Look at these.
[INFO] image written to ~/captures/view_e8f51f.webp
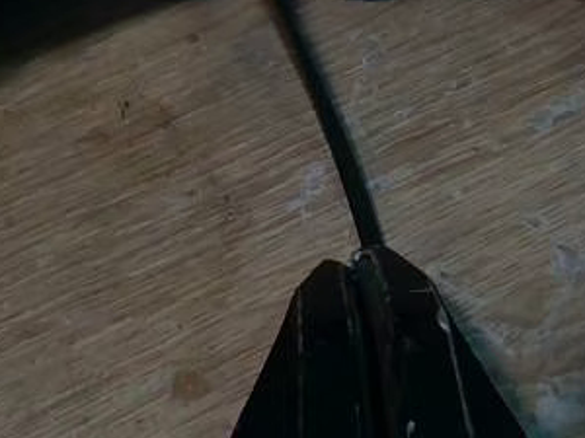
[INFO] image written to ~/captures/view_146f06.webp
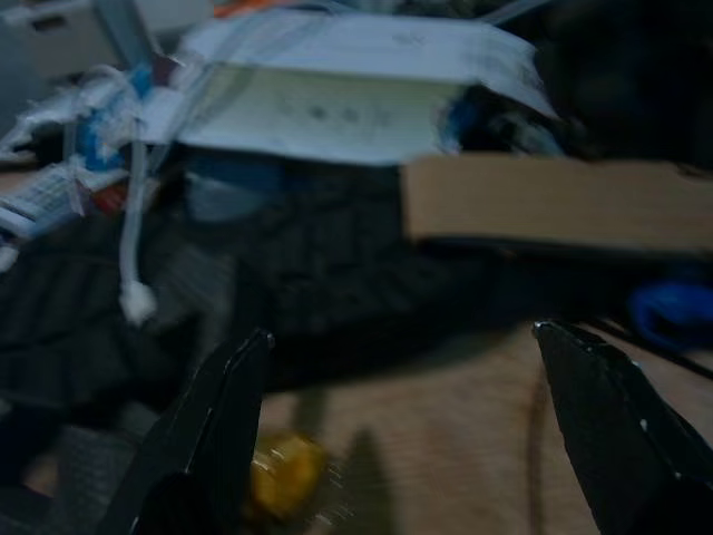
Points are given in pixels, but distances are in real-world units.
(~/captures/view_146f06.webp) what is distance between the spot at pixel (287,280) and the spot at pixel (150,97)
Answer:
approximately 18.8 centimetres
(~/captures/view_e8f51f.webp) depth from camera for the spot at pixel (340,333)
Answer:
approximately 8.8 centimetres
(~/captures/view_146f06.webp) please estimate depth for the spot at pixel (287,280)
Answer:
approximately 16.4 centimetres
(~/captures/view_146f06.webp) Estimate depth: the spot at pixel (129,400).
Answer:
approximately 14.5 centimetres
